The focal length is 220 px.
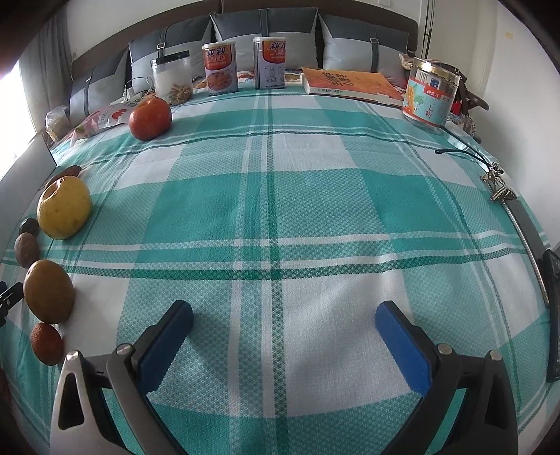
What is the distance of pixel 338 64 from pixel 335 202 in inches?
45.99

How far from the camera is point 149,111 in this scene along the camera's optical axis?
208mm

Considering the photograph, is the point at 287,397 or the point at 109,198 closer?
the point at 287,397

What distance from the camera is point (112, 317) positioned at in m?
0.100

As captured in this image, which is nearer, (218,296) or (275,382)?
(275,382)

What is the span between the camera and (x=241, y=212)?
5.96 inches

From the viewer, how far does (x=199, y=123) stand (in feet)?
0.845

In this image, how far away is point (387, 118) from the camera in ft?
0.914

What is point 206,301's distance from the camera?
11.2 centimetres

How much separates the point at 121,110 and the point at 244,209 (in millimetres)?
448

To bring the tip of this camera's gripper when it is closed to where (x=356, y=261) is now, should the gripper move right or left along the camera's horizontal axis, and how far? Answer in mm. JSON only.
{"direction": "right", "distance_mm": 43}

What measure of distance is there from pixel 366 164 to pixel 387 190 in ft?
0.125

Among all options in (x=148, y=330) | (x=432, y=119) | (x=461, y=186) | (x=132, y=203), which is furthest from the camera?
(x=432, y=119)

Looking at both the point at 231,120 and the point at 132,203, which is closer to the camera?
the point at 132,203

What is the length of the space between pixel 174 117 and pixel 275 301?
0.347m

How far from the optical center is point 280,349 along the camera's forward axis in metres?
0.097

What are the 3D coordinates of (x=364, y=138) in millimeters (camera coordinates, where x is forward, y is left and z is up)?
(225, -98, 124)

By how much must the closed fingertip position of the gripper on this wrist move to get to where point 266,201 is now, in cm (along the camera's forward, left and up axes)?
(2.8, 1.4, 6.6)

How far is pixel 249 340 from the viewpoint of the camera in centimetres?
10.0

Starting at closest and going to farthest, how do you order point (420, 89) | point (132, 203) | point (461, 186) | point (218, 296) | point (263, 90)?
point (218, 296) → point (132, 203) → point (461, 186) → point (420, 89) → point (263, 90)

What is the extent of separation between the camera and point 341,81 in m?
0.340

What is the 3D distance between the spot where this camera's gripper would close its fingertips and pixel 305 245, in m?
0.036

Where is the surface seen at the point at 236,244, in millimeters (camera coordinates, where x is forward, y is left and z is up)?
(134, 30, -2)

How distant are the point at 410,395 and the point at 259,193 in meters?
0.169

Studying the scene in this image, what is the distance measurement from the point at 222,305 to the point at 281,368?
0.152 ft

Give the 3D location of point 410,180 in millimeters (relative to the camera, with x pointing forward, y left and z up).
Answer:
(177, -123, 58)

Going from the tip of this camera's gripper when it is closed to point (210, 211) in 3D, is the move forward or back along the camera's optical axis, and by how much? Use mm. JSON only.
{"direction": "forward", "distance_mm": 23}
